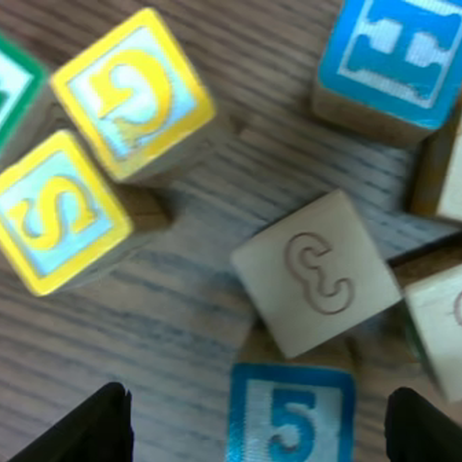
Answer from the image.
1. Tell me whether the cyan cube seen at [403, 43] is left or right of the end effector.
The answer is right.
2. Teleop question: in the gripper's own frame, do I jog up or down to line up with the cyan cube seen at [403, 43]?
It's up in the gripper's frame.
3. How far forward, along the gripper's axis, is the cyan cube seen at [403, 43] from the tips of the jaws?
Something like 0.035 metres.
